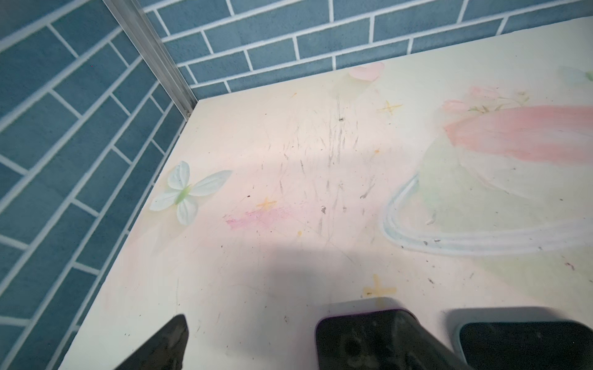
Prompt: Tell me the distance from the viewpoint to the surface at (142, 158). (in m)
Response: 0.365 metres

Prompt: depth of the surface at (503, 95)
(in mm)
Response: 238 millimetres

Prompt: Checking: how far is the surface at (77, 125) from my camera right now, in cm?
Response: 27.5 centimetres

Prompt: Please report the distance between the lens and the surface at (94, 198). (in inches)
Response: 11.4 inches

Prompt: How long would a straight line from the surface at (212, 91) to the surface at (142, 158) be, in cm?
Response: 19.8 centimetres

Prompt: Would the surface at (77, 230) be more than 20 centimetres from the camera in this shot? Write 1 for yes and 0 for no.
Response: 1

